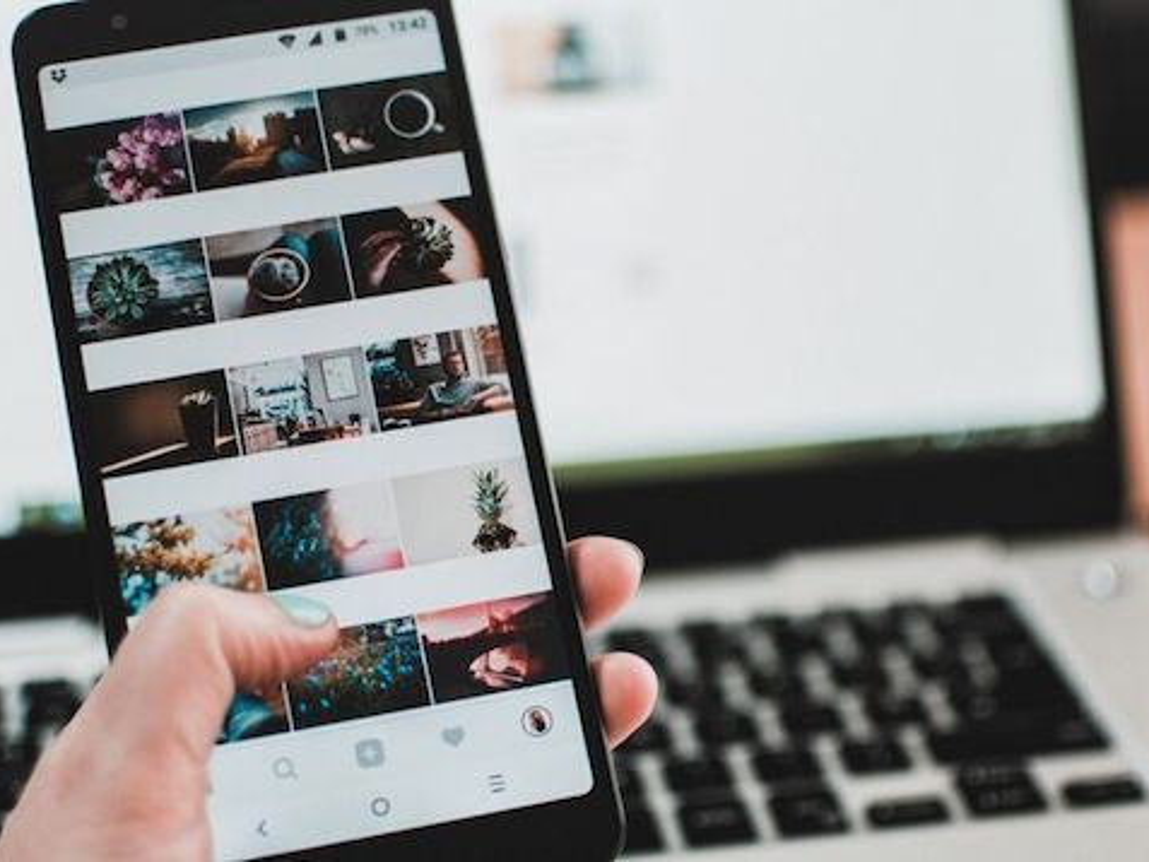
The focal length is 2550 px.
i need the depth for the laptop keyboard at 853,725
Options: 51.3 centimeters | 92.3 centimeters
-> 51.3 centimeters
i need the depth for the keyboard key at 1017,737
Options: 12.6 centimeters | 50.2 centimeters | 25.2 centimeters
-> 50.2 centimeters
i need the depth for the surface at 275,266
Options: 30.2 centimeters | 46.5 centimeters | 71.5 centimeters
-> 46.5 centimeters
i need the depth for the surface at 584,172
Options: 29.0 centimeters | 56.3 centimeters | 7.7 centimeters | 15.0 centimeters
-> 56.3 centimeters
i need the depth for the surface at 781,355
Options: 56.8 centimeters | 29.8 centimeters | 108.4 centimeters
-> 56.8 centimeters
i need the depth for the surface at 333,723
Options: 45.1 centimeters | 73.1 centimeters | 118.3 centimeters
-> 45.1 centimeters
